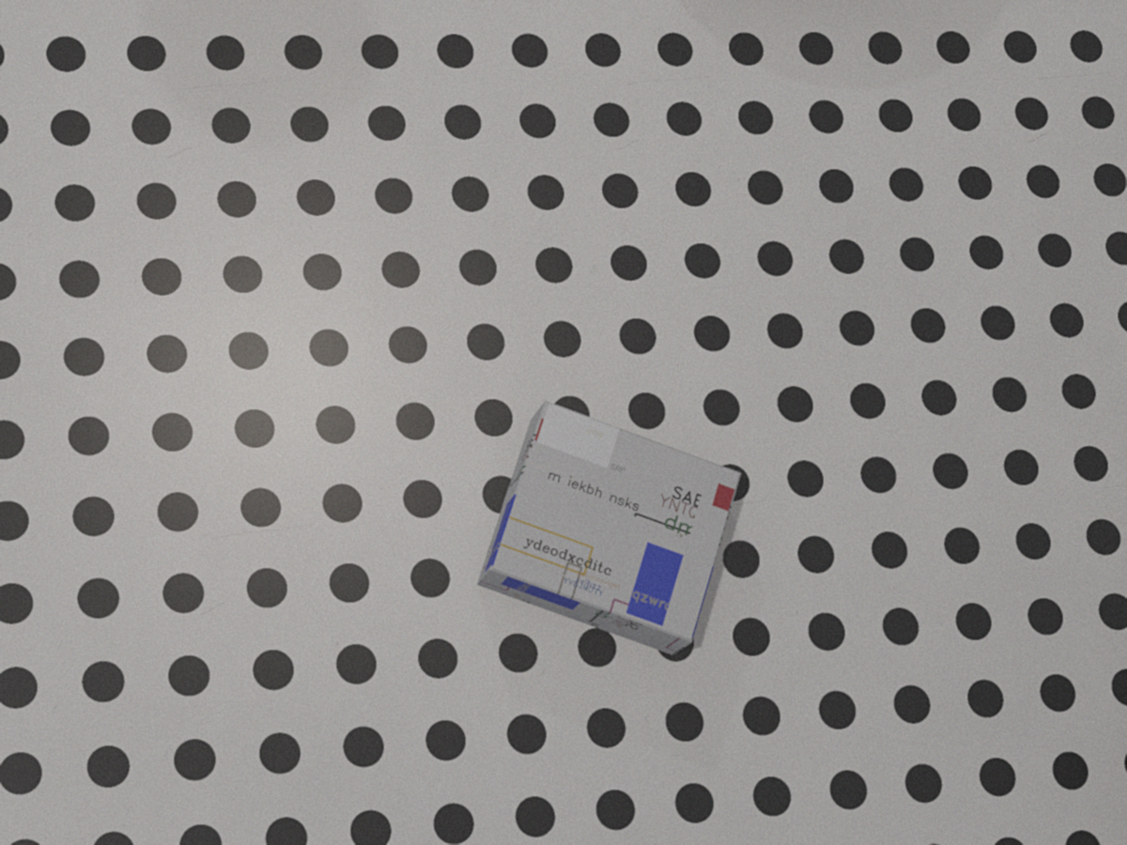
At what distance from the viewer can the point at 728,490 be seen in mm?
947

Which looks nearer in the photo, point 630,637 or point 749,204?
point 630,637

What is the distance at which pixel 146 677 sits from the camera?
2.971 feet

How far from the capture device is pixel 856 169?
1.031 meters

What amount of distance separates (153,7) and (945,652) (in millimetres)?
415

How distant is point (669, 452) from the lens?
37.24 inches

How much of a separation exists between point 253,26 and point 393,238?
10.6 cm

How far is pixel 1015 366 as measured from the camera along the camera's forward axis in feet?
3.354

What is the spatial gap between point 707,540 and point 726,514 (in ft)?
0.044

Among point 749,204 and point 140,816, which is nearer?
point 140,816

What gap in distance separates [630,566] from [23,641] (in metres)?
0.231

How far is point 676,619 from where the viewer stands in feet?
3.043

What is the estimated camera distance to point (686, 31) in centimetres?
103.2

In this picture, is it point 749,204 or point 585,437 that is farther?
point 749,204

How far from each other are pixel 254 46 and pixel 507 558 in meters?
0.240

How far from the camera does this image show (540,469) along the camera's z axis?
93.2cm

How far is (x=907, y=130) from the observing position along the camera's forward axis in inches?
41.03

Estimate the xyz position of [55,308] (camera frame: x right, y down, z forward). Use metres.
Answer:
(-0.197, -0.044, 0.937)

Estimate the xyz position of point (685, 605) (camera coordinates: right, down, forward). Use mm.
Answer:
(47, 70, 930)

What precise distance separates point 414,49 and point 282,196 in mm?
88

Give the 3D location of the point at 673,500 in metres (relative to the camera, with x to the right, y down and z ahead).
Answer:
(0.043, 0.031, 0.941)
